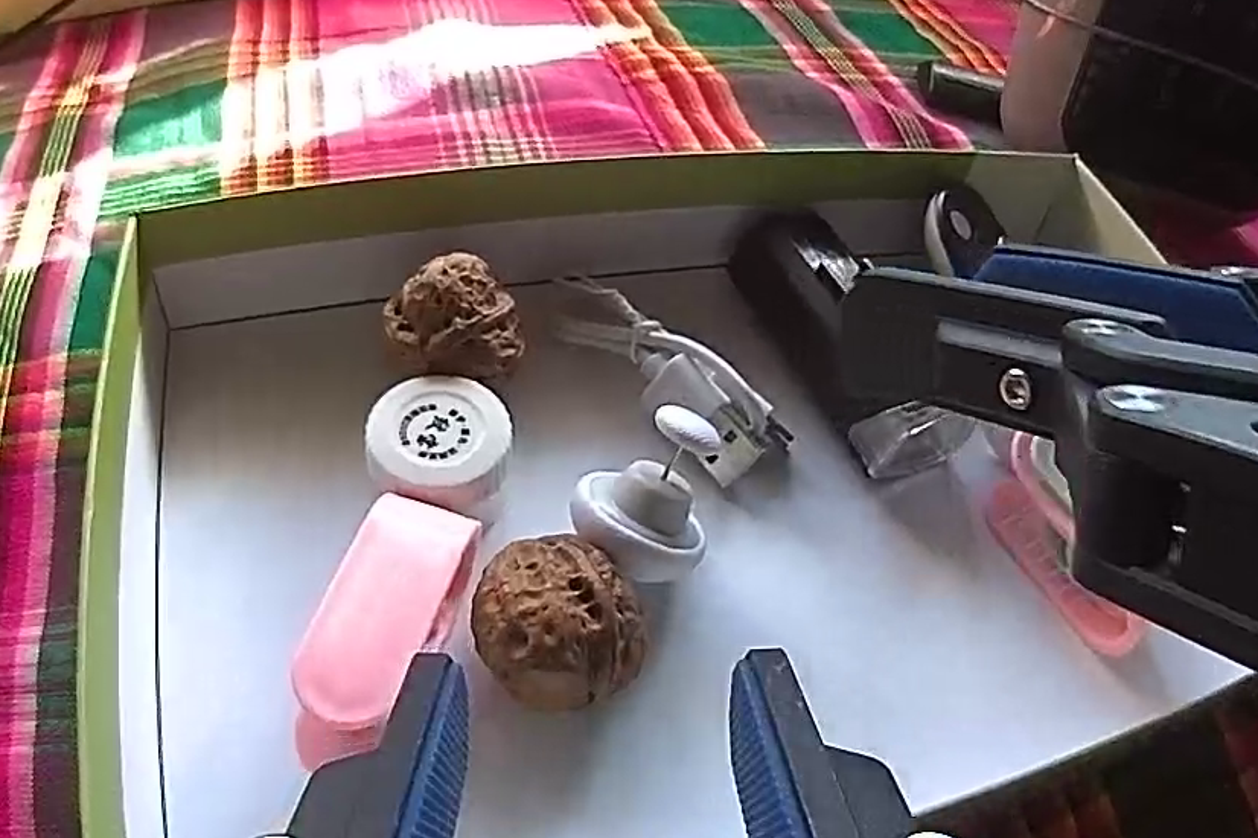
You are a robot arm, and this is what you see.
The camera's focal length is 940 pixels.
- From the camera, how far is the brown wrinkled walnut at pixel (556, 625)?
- 14.0 cm
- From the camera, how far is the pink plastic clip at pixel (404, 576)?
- 14.5 cm
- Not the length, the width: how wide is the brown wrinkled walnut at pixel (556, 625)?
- 2.7 cm
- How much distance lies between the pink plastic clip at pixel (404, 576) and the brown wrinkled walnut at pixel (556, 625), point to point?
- 2.5 cm
